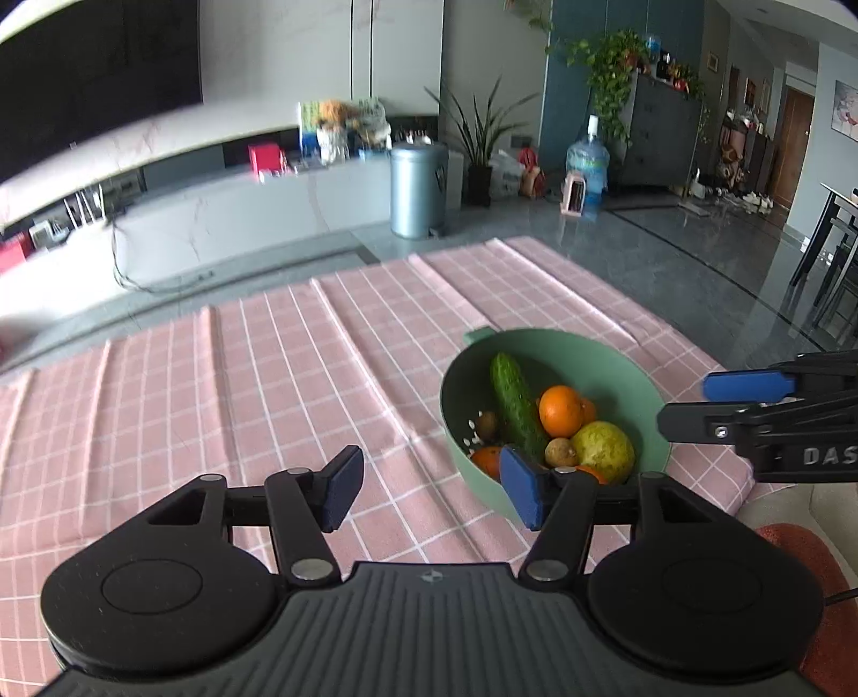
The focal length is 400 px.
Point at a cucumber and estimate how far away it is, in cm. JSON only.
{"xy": [514, 404], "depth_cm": 33.4}
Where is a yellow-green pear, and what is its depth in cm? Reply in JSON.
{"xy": [603, 450], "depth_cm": 29.2}
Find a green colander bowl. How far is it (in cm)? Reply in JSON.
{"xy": [633, 369], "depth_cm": 34.0}
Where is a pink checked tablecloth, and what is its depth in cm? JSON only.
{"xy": [267, 365], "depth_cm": 44.3}
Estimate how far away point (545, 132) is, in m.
2.235
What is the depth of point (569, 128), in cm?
228.7
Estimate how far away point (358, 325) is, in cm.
50.7
